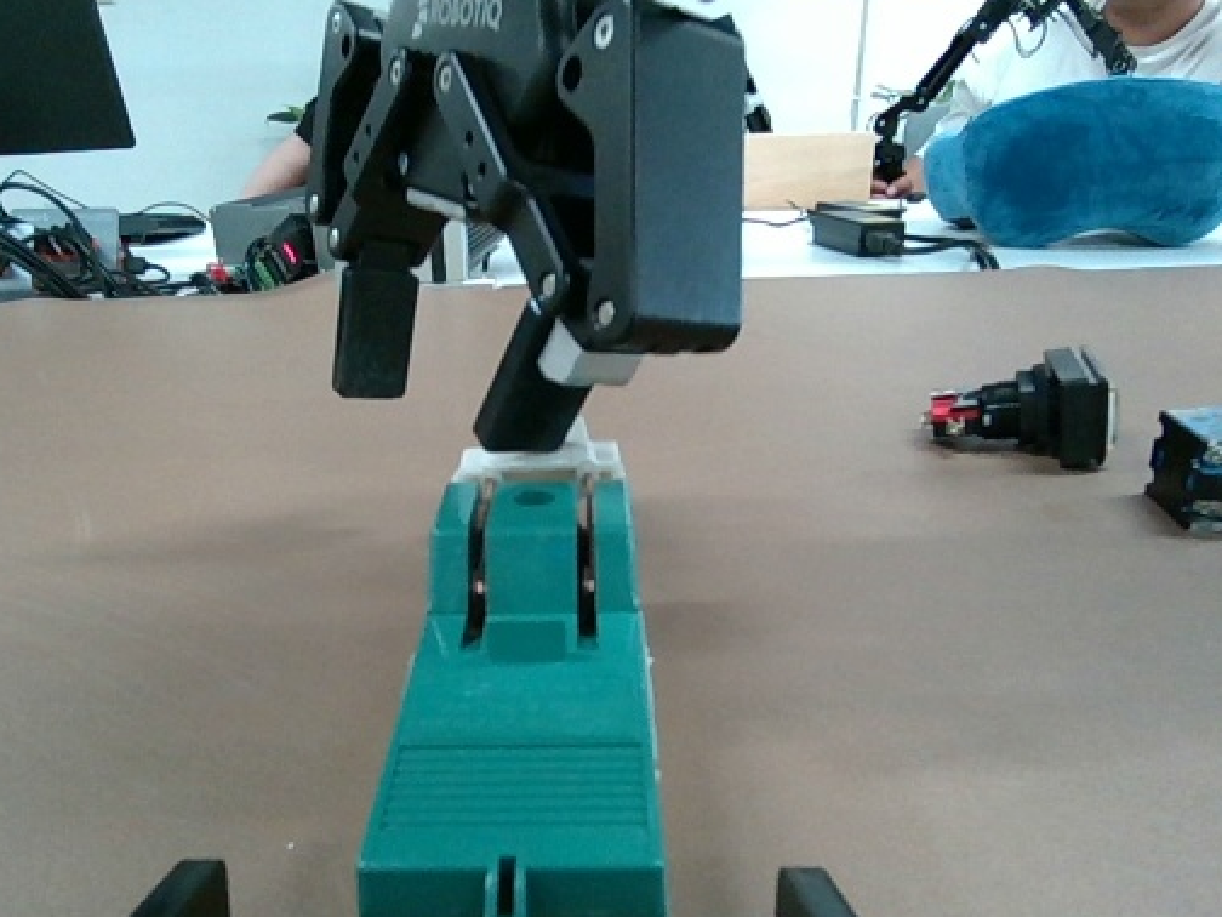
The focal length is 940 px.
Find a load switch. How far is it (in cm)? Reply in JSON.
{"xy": [520, 796], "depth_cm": 13.7}
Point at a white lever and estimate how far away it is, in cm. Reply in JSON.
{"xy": [549, 462], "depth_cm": 22.3}
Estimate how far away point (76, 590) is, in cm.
26.9
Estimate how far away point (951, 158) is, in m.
0.942
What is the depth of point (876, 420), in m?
0.391
